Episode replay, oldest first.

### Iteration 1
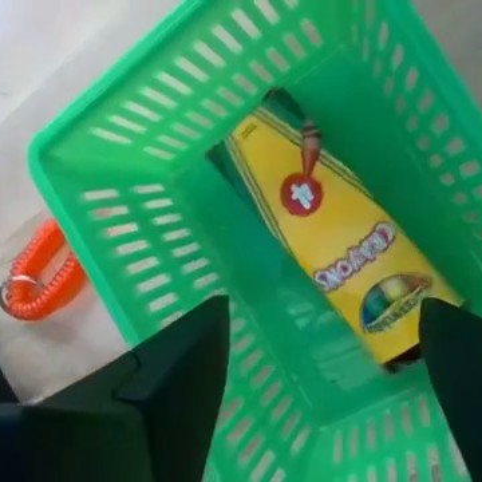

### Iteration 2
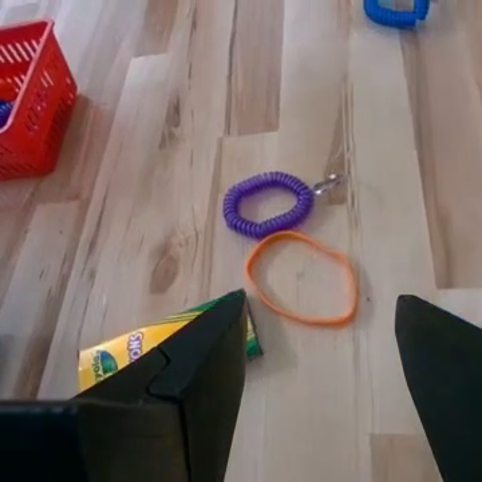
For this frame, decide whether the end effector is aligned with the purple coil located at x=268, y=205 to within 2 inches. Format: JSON {"estimate": true}
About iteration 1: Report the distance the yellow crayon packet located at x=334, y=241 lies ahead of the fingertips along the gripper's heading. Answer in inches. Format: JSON {"estimate_in": 1.6}
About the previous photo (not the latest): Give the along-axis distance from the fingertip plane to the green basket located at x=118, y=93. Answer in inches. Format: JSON {"estimate_in": 1.4}
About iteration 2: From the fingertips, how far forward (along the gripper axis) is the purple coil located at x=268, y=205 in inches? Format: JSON {"estimate_in": 6.5}
